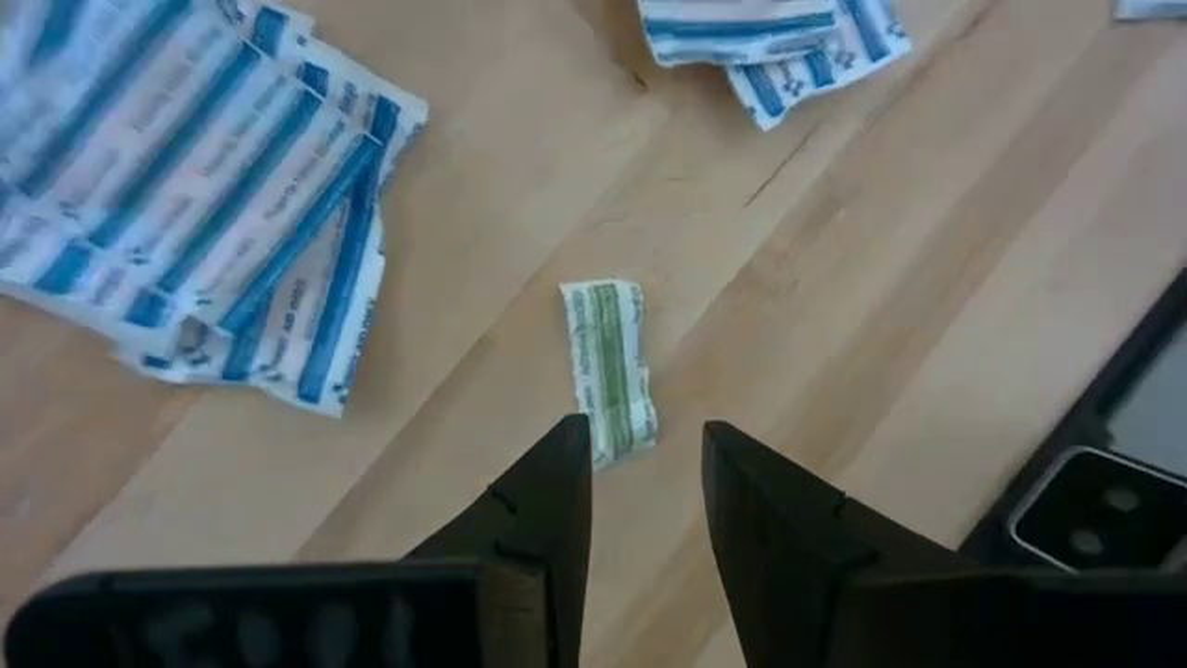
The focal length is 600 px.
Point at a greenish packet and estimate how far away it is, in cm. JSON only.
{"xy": [611, 364], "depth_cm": 17.4}
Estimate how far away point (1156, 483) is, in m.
0.190
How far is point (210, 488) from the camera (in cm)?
15.2
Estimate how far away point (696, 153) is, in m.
0.170
